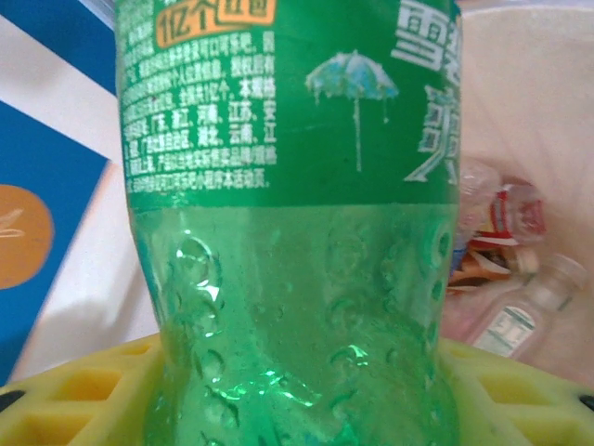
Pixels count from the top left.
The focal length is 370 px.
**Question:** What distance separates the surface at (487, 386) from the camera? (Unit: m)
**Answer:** 0.068

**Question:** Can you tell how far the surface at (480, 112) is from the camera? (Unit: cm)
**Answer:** 28.7

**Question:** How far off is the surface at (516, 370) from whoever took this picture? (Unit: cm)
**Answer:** 7.3

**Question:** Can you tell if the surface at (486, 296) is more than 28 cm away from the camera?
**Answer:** yes

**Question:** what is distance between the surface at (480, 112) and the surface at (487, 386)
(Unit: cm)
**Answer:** 27.3

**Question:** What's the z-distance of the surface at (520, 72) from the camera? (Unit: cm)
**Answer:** 23.7

